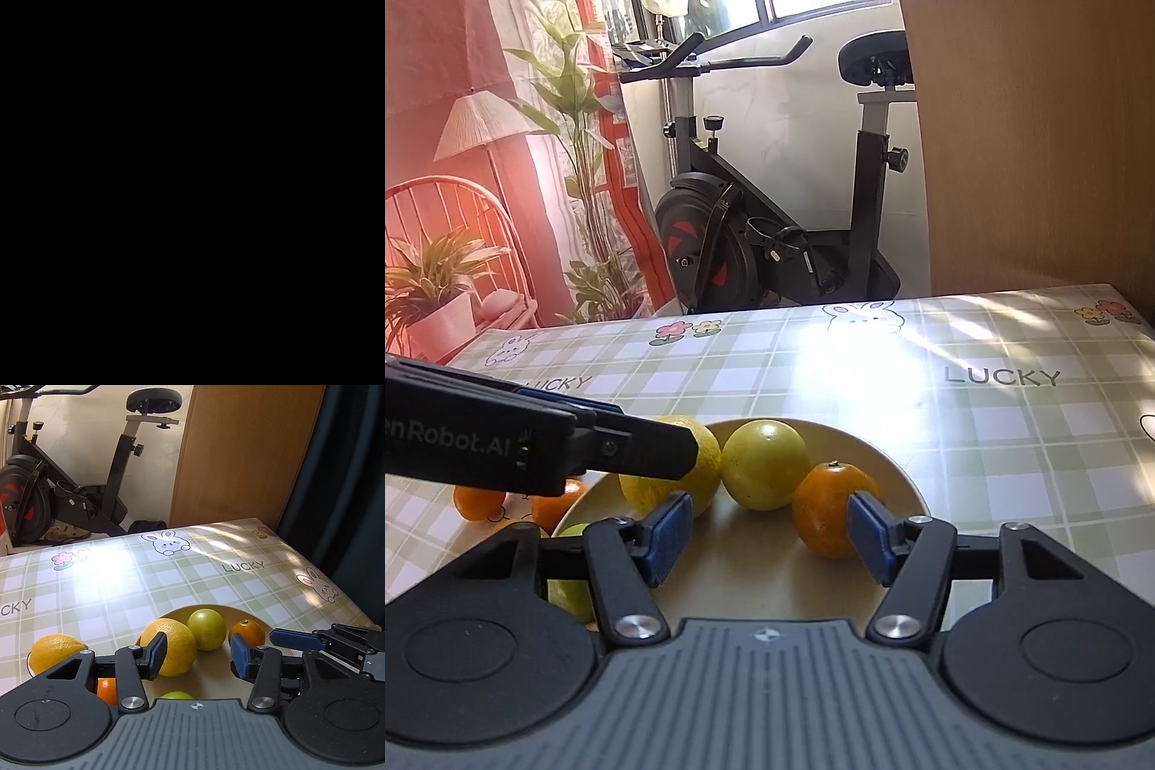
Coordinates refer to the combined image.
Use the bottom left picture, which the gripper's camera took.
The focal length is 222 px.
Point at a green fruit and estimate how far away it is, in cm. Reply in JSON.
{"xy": [206, 629], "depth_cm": 22.8}
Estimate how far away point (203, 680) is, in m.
0.223
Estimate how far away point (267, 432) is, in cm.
41.7
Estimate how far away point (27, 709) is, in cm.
4.5
